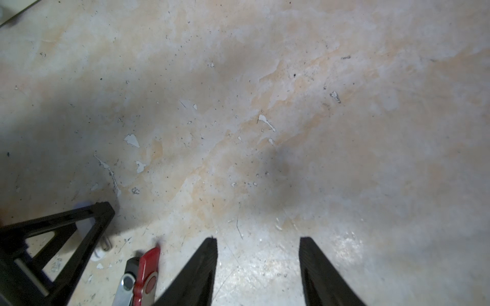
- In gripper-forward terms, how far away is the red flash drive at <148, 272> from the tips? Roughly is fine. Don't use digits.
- One inch.
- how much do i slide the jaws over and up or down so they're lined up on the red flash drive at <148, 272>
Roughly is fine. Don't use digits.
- Left: four inches, down: three inches.
